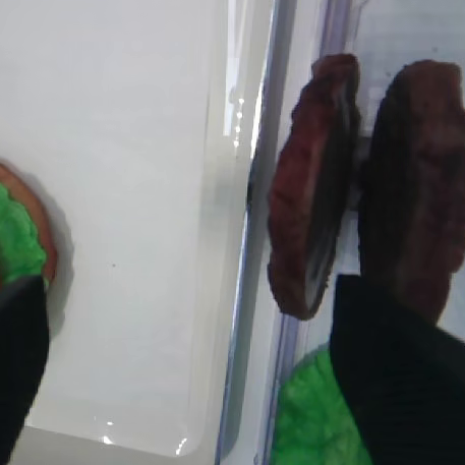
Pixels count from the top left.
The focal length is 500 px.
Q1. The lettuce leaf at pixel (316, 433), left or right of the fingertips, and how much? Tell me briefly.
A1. Close to 61 mm right.

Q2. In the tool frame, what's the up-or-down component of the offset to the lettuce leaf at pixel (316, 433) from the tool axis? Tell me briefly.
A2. 119 mm down in the tool frame.

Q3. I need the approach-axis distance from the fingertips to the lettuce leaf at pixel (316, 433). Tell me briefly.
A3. 74 mm ahead.

